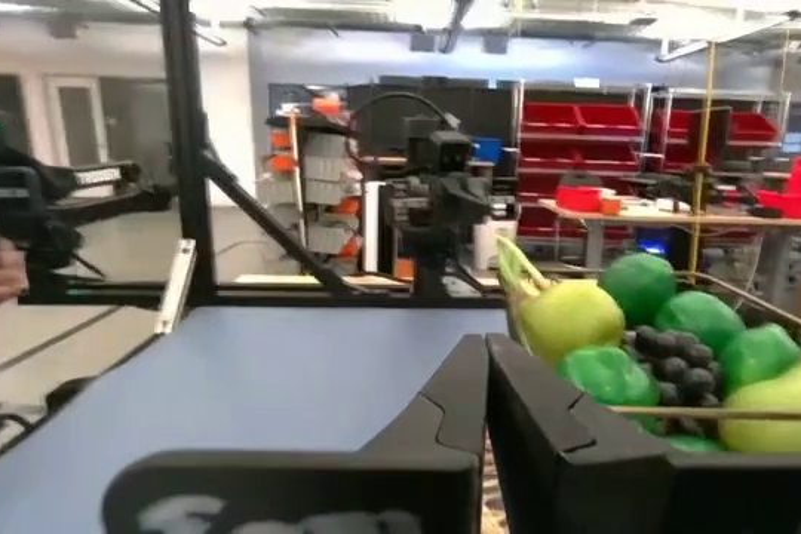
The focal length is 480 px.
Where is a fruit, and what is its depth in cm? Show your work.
Location: (638, 281)
Endpoints: (622, 257), (659, 308)
Apparent size = sqrt((659 - 622)^2 + (308 - 257)^2) = 63 px
True size: about 5.5 cm
Depth = focal length * true size / apparent size = 480 * 5.5 / 63 = 41.9 cm
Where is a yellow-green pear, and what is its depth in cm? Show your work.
Location: (570, 318)
Endpoints: (523, 336), (616, 303)
Apparent size = sqrt((616 - 523)^2 + (336 - 303)^2) = 99 px
True size: about 7.2 cm
Depth = focal length * true size / apparent size = 480 * 7.2 / 99 = 34.9 cm
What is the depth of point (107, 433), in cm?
41.6
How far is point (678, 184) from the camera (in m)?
2.471
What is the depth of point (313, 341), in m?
0.618
